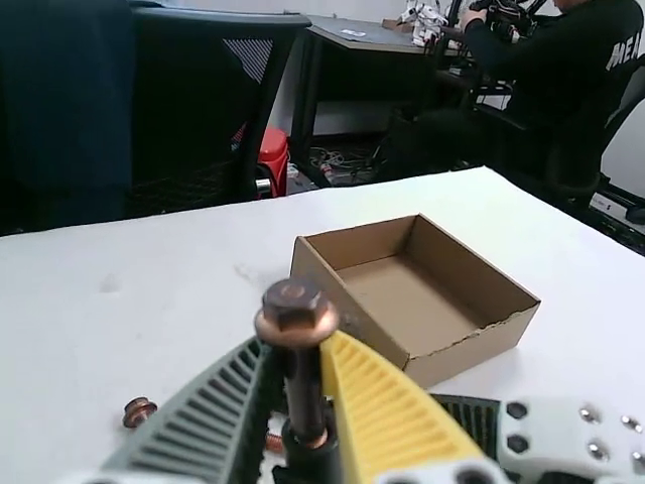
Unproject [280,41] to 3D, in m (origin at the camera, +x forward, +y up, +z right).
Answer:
(0.638, 0.282, -0.060)

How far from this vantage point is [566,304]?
0.463 meters

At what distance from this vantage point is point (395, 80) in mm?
2791

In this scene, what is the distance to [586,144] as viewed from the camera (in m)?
1.715

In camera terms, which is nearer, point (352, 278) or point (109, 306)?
point (109, 306)

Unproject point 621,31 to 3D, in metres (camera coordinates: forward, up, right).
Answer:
(1.424, 0.666, 0.938)

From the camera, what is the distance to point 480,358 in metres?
0.364

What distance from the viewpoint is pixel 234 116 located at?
2.345 feet

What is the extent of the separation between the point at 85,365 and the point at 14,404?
0.046m

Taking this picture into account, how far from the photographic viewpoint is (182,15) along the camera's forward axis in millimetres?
512

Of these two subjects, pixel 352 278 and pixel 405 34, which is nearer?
pixel 352 278

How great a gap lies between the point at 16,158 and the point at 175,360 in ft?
0.919

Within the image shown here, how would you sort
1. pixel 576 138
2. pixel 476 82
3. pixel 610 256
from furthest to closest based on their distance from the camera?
pixel 476 82 > pixel 576 138 > pixel 610 256

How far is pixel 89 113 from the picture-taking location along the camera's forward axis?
1.500 ft

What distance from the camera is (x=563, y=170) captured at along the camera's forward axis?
178.5cm

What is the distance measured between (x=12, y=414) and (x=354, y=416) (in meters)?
0.283

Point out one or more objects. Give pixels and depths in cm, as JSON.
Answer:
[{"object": "copper bolt", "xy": [290, 325], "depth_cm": 11.1}]
